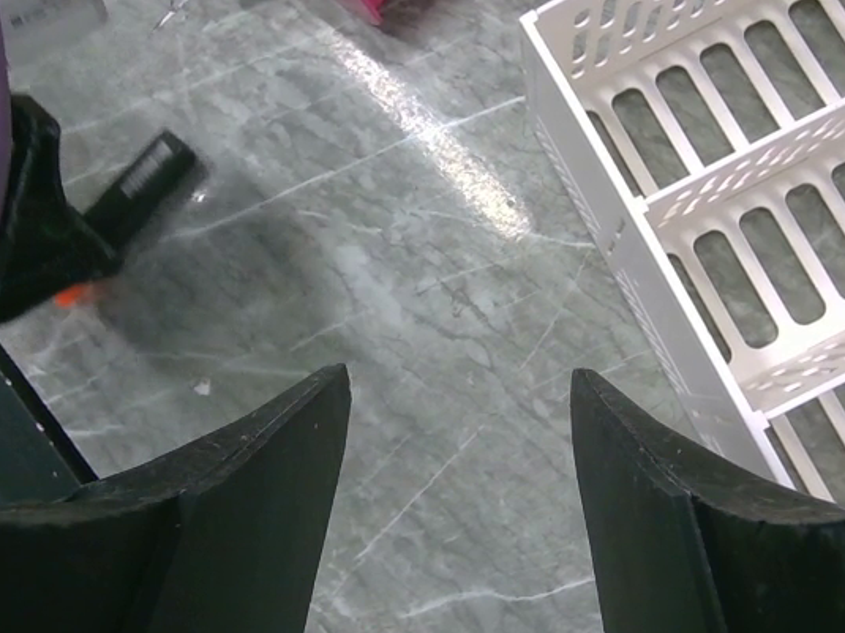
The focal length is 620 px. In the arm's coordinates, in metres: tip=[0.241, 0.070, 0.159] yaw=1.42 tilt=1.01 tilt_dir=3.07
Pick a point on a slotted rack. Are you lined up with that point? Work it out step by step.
Slotted rack: pixel (646, 0)
Where the gripper would land if lowered vertically: (507, 386)
Error right in the image ≈ 0.062 m
Error up in the image ≈ 0.154 m
Image right, in the arm's axes = (cos(yaw), sin(yaw)) = (cos(1.42), sin(1.42)) = (0.150, 0.989)
Image up, in the arm's axes = (-sin(yaw), cos(yaw)) = (-0.989, 0.150)
Move = error right × image right + error up × image up = 0.062 × (0.150, 0.989) + 0.154 × (-0.989, 0.150) = (-0.143, 0.084) m
Goal = tip + move = (0.241, 0.070) + (-0.143, 0.084) = (0.098, 0.154) m
Length of the move = √((-0.143)² + 0.084²) = 0.166 m
Lined up (within 0.02 m)? 0.166 ≥ 0.02, so no
